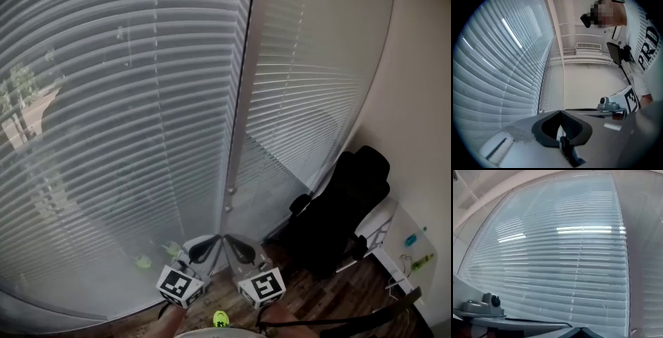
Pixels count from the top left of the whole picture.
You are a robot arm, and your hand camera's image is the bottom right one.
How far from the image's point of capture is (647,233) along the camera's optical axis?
0.245 meters

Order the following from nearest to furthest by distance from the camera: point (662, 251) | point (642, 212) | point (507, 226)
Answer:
1. point (662, 251)
2. point (642, 212)
3. point (507, 226)

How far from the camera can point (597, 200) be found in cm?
40.2

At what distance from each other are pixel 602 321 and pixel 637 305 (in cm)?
9.2

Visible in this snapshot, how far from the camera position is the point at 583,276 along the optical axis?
23.9 centimetres

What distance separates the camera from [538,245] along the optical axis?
0.357 meters

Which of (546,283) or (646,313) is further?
(546,283)

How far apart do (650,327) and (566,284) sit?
233 mm

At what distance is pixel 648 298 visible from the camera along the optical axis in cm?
15.2

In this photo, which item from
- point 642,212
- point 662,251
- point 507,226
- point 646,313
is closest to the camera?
point 646,313

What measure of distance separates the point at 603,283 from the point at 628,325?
113 mm

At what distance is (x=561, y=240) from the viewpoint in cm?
33.3

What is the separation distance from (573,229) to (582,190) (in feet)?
0.976

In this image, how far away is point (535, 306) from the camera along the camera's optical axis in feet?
0.796

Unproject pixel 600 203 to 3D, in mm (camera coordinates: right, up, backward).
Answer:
(165, 216, -382)

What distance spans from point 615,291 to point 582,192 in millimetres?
490

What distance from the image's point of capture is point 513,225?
51.3 cm

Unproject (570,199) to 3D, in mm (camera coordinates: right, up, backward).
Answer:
(48, 263, -468)

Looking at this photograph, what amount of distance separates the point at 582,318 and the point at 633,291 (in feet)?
0.458

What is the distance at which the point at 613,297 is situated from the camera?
18.4 cm

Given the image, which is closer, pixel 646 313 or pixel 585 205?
pixel 646 313

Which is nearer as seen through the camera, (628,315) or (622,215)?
(628,315)

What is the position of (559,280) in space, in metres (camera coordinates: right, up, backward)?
(0.003, -0.069, -0.258)
